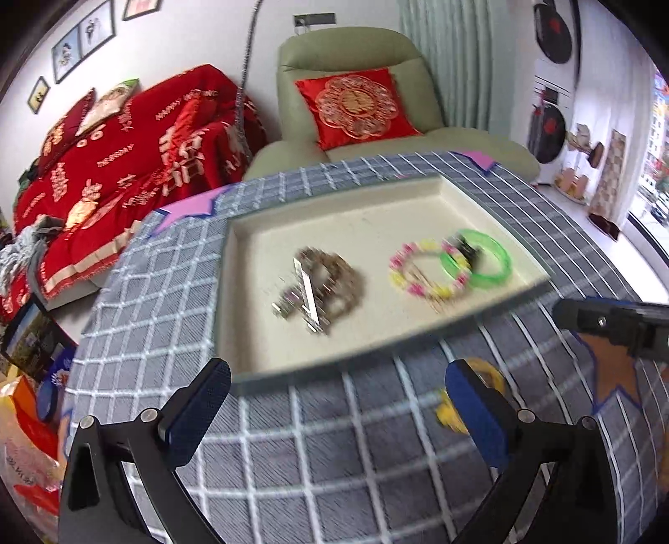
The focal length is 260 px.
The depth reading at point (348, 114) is 81.7 centimeters.
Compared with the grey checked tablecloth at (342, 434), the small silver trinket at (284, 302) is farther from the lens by 6.6 centimeters.
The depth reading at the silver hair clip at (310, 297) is 20.4 centimeters.
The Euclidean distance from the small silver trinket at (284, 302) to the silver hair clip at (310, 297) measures 2.4 centimeters.
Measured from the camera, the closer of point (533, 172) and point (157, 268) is point (157, 268).
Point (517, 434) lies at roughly 5.4 centimeters from the camera.
